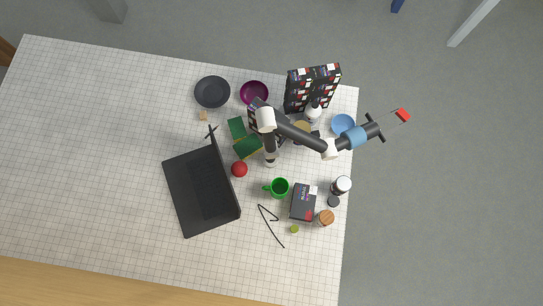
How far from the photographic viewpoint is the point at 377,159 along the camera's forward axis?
7.828ft

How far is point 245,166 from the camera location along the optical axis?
135.8 cm

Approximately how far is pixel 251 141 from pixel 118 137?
0.59m

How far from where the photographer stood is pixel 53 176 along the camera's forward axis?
1379 mm

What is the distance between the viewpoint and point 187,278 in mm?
1281

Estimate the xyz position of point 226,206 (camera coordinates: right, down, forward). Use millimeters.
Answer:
(-187, 222, 1350)

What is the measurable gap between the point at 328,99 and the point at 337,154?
43.1 centimetres

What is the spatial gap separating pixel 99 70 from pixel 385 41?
2.15m

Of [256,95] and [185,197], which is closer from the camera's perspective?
[185,197]

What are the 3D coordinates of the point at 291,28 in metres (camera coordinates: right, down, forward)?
(0.162, -1.027, 2.685)

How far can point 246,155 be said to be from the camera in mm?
1390

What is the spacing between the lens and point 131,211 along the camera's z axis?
1347mm

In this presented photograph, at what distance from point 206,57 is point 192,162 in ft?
4.72

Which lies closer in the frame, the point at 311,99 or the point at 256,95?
the point at 311,99

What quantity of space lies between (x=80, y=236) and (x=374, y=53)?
7.776 ft

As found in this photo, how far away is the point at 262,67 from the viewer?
257.5 centimetres

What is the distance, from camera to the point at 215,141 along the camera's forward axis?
1.21 m

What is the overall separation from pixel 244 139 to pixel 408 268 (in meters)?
1.53

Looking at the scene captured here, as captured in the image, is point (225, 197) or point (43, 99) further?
point (43, 99)

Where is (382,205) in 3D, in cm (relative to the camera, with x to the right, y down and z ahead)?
(78.3, 36.9, 229.3)

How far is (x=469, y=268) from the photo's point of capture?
2.19m
